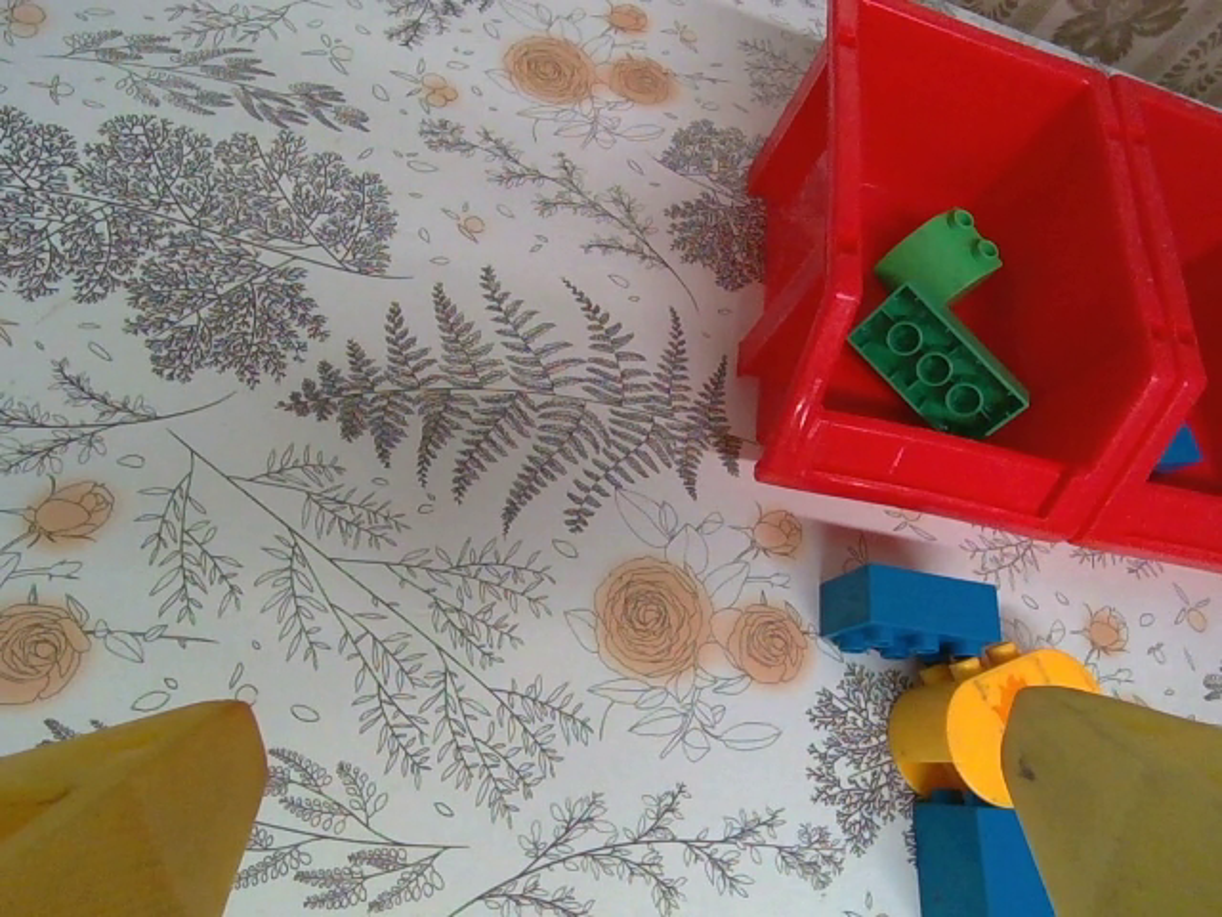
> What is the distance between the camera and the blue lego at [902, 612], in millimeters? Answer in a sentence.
In this image, the depth of the blue lego at [902, 612] is roughly 232 mm.
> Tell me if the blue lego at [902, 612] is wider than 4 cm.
no
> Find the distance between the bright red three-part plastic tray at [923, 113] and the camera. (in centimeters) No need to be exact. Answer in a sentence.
From the lens, the bright red three-part plastic tray at [923, 113] is about 30 cm away.
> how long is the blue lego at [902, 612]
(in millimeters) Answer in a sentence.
Judging from the image, the blue lego at [902, 612] is about 56 mm long.
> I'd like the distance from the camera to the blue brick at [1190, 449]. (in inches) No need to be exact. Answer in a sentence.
The distance between the lens and the blue brick at [1190, 449] is 11 in.
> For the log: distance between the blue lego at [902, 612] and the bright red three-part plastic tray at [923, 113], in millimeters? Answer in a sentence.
Measured in 3D, the distance from the blue lego at [902, 612] to the bright red three-part plastic tray at [923, 113] is 204 mm.
